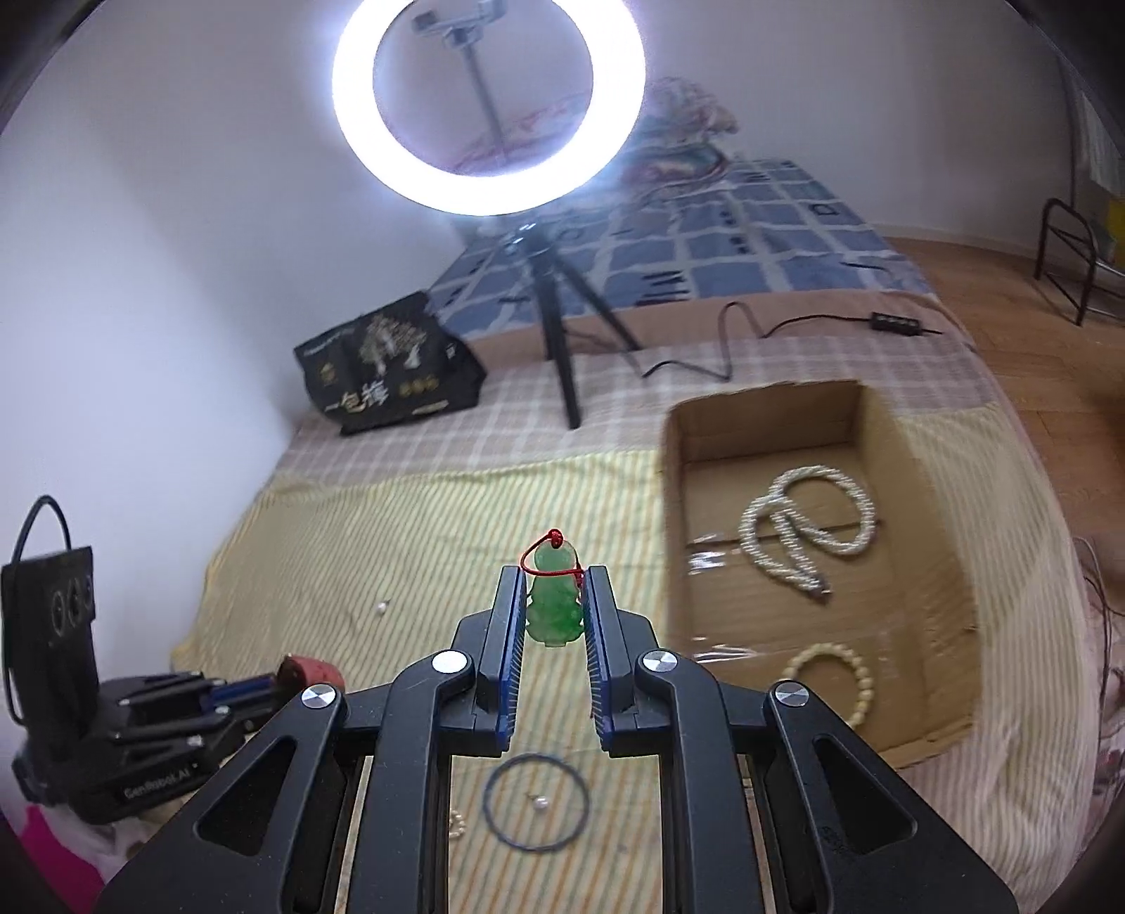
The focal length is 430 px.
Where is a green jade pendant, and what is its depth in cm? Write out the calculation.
Pixel: (554, 609)
Opposite edges: (547, 533), (559, 647)
Apparent size = √((559 − 547)² + (647 − 533)²) = 115 px
True size ≈ 3.4 cm
Distance = focal length × true size ÷ apparent size = 430 × 3.4 ÷ 115 = 12.7 cm
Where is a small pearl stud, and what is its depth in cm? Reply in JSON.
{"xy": [540, 800], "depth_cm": 21.1}
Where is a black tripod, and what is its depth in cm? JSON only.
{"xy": [553, 323], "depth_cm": 40.1}
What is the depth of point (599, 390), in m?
0.455
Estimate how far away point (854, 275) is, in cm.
48.3
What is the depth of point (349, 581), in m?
0.386
